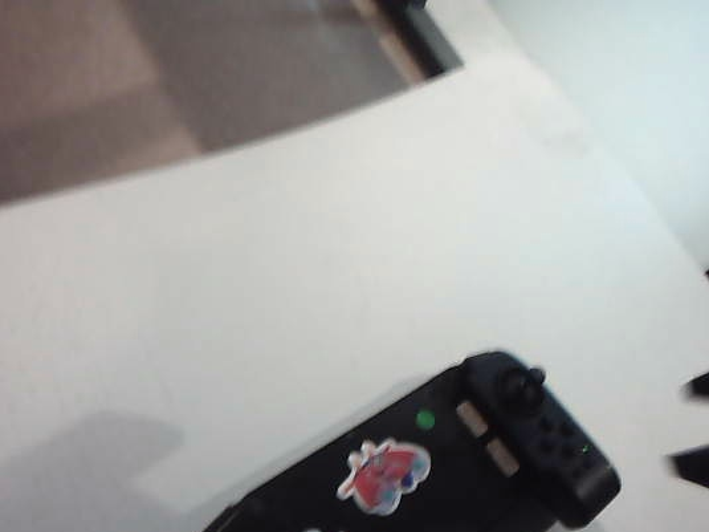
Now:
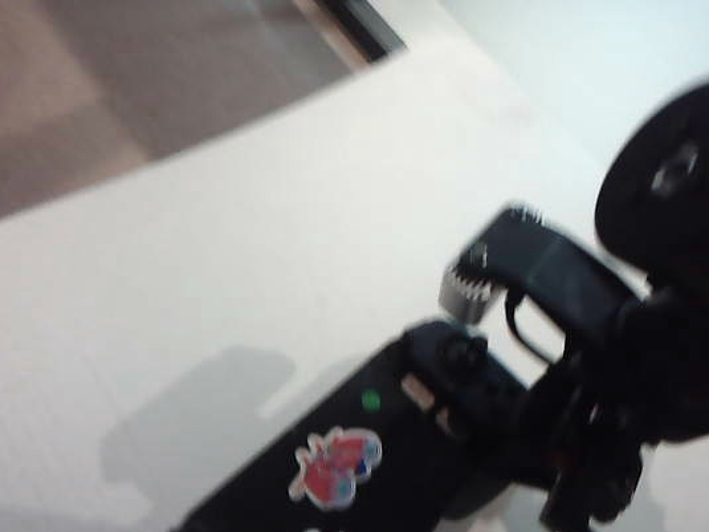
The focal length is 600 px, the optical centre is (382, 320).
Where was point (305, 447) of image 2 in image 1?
[358, 452]
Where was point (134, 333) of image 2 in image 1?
[203, 322]
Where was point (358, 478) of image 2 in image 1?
[403, 489]
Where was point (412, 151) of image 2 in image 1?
[477, 174]
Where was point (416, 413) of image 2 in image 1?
[468, 438]
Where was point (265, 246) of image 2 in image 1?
[331, 251]
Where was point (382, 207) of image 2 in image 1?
[444, 226]
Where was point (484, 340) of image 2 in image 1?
[541, 372]
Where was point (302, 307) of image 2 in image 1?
[361, 315]
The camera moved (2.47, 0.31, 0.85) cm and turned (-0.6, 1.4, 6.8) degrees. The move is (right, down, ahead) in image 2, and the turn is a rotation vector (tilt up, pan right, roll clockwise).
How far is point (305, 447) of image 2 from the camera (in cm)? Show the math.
In image 1: (358, 452)
Lens distortion: small
Corrected for the turn = (358, 452) rotated by (0.6, -1.4, -6.8) degrees = (359, 448)
Parallax in x = 359 − 305 = 54 px
Pixels from centre = 359 − 382 = -23 px
Depth = (focal length × move right − pixels from centre × move ahead) / parallax = (600 × 2.47 − (-23) × 0.85) / 54 = (1482 − (-19.55)) / 54 = 1501.55 / 54 = 27.8 cm
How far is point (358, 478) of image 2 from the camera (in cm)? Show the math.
In image 1: (403, 489)
Lens distortion: small
Corrected for the turn = (403, 489) rotated by (0.6, -1.4, -6.8) degrees = (408, 479)
Parallax in x = 408 − 358 = 50 px
Pixels from centre = 408 − 382 = 26 px
Depth = (focal length × move right − pixels from centre × move ahead) / parallax = (600 × 2.47 − 26 × 0.85) / 50 = (1482 − 22.1) / 50 = 1459.9 / 50 = 29.2 cm
